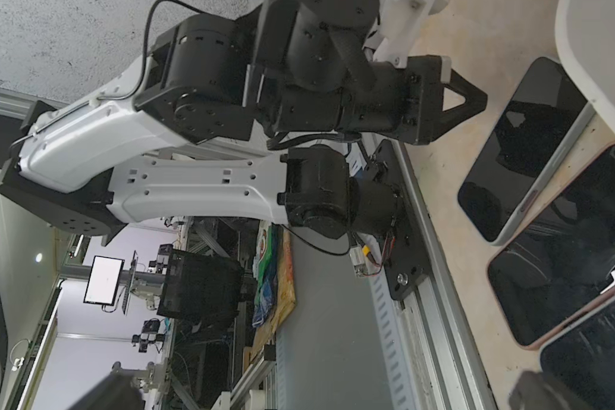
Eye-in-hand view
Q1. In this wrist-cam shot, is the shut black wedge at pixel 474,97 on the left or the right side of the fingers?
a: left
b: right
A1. b

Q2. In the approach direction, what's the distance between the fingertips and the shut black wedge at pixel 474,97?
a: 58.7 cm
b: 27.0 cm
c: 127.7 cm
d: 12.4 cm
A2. b

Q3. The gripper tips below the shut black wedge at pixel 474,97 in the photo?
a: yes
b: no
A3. a

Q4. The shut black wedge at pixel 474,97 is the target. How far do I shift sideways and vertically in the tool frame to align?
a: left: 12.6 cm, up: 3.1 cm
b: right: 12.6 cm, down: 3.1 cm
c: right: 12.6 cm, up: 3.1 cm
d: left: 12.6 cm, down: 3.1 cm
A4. b

